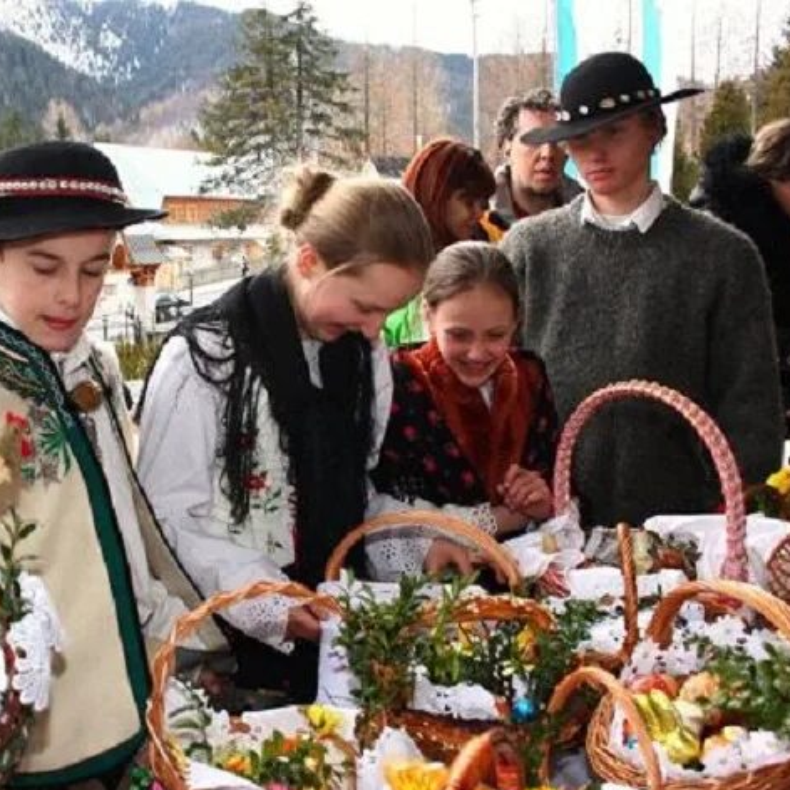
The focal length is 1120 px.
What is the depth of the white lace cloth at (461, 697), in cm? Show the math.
Endpoints: (413, 690), (501, 714)
Real span ≈ 10.5 cm
Apparent span = √((501 - 413)² + (714 - 690)²) = 91 px
Depth = focal length × real span / apparent span = 1120 × 10.5 / 91 = 129.2 cm
